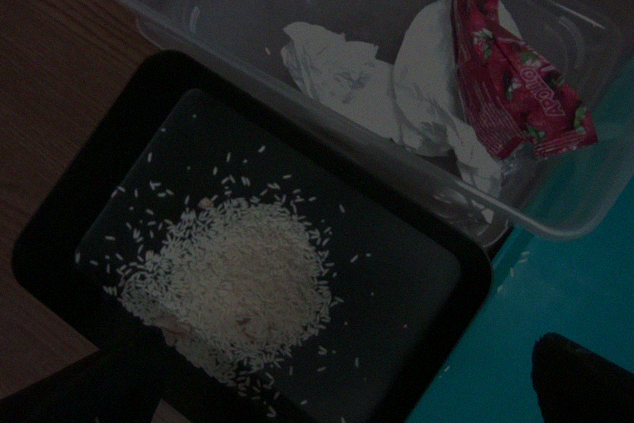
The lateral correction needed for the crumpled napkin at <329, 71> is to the left.
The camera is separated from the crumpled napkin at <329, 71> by twenty-two centimetres.
